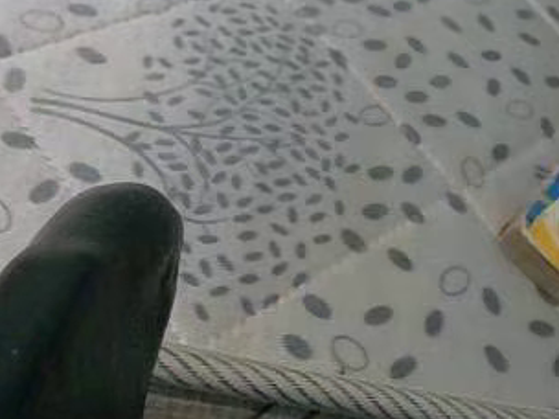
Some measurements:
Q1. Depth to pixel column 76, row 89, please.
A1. 0.228 metres.

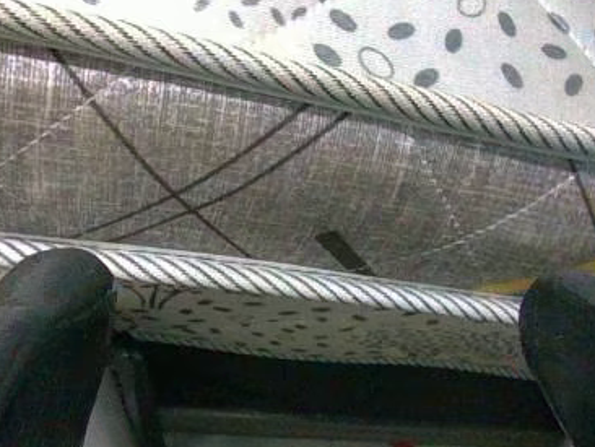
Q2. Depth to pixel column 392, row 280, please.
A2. 0.230 metres.

